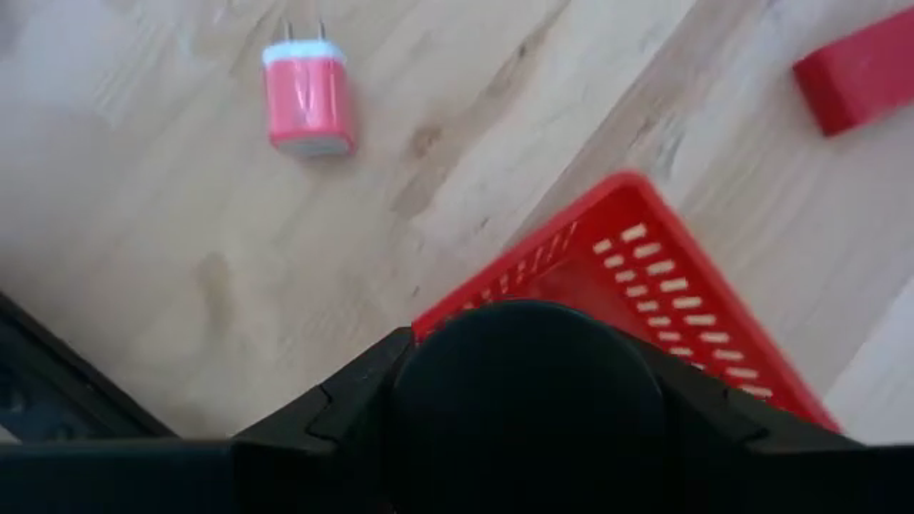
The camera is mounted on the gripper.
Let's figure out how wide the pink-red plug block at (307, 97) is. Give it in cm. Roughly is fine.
3 cm
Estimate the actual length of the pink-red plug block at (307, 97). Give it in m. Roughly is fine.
0.04 m
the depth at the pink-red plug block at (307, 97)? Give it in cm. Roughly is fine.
16 cm
